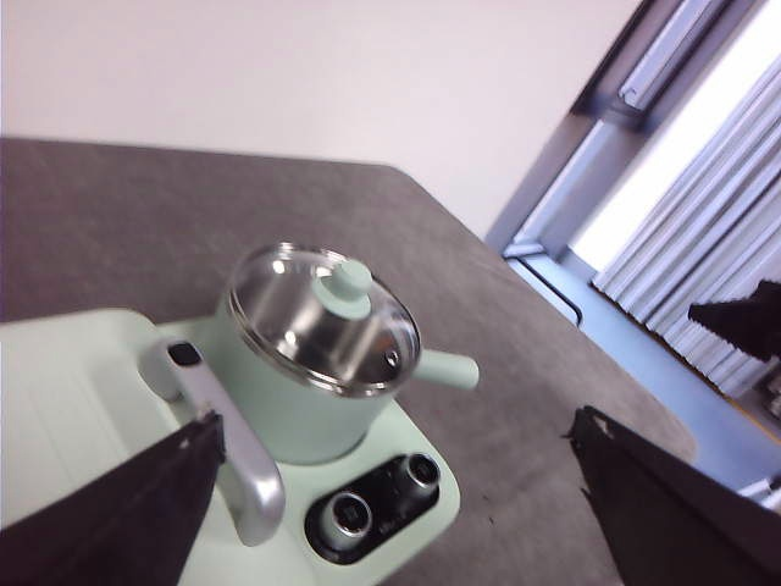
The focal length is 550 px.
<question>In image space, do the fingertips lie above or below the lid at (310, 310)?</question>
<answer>Below.</answer>
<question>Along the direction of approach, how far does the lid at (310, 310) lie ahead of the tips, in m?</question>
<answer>Around 0.261m.</answer>
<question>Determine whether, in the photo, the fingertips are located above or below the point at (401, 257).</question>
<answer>Below.</answer>
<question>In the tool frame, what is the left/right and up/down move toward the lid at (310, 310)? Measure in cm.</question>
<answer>6.5cm left and 7.9cm down.</answer>
